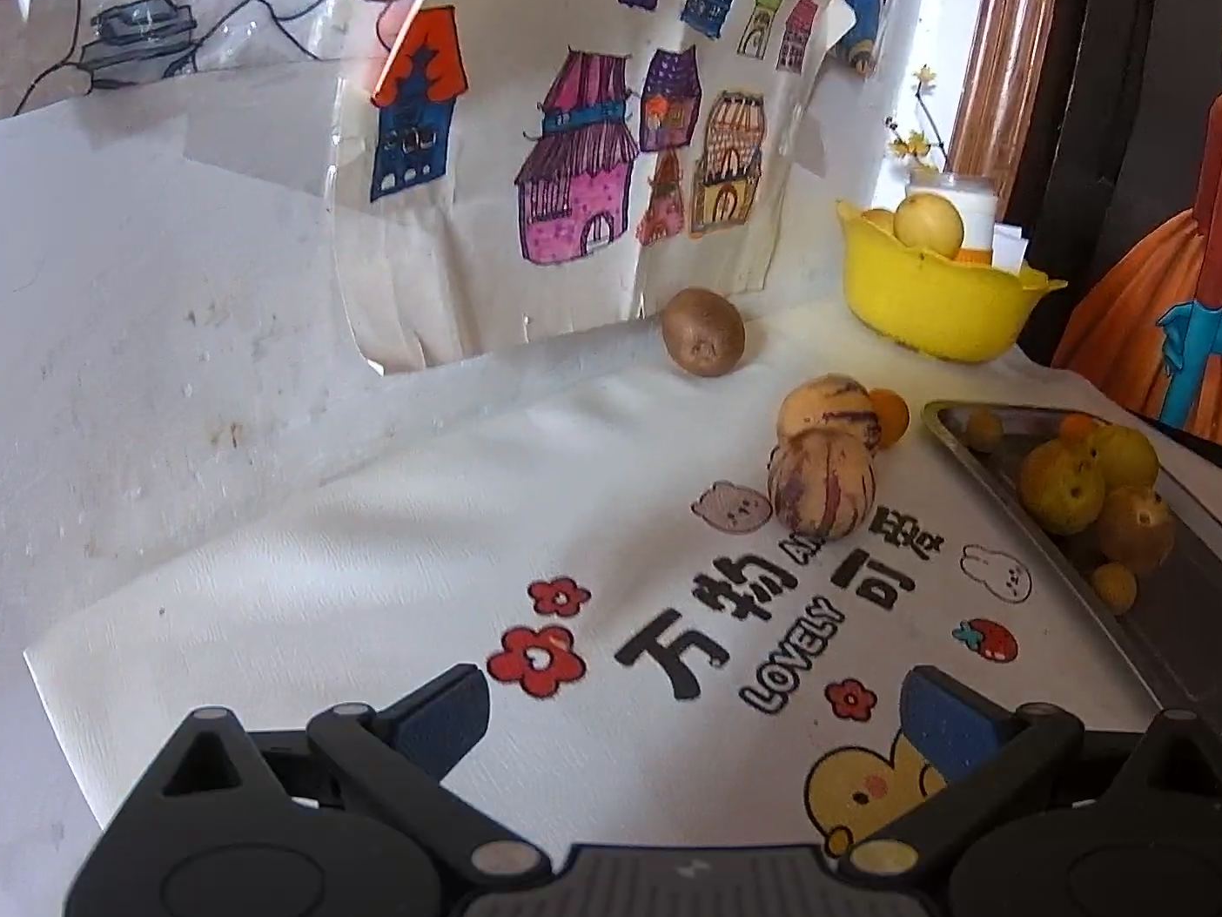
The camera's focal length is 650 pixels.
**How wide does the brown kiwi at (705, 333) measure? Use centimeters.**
roughly 5 cm

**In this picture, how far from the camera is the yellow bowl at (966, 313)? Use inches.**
Somewhere near 18 in.

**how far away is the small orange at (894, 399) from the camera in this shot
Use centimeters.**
The camera is 36 cm from the small orange at (894, 399).

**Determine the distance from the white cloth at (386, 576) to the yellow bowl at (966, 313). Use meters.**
About 0.46 m, straight-line.

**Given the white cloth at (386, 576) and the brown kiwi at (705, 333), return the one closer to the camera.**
That would be the white cloth.

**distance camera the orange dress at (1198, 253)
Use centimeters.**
I'd estimate 69 cm.

